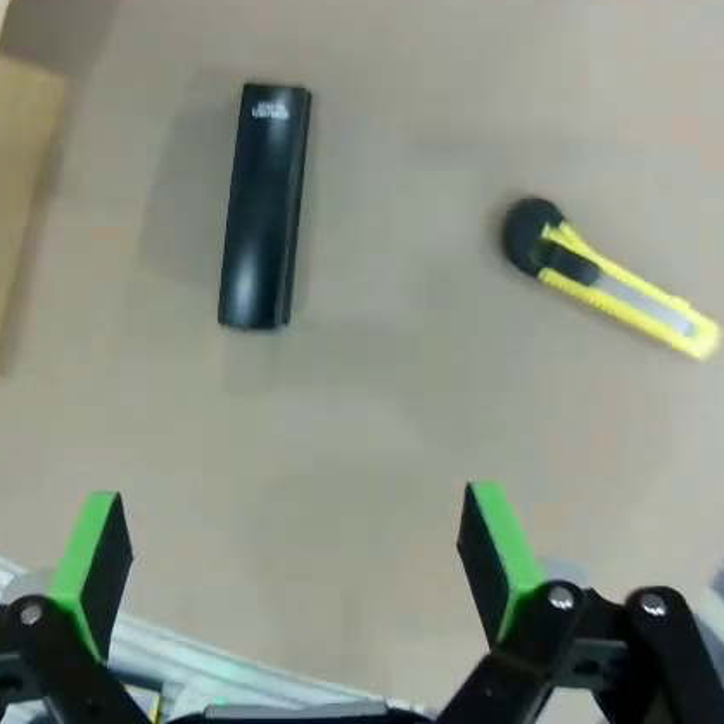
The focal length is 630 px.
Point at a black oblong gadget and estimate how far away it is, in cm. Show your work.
Pixel: (272, 140)
Edges: (252, 328), (276, 87)
Span in the image = sqrt((276 - 252)^2 + (328 - 87)^2) = 242 px
Physical span ≈ 10.9 cm
Distance from the camera = focal length * physical span / span in the image = 630 * 10.9 / 242 = 28.4 cm
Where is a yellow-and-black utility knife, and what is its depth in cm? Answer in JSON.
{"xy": [545, 247], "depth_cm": 29.6}
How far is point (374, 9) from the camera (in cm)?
28.6
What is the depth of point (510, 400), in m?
0.326
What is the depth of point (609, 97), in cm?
28.4
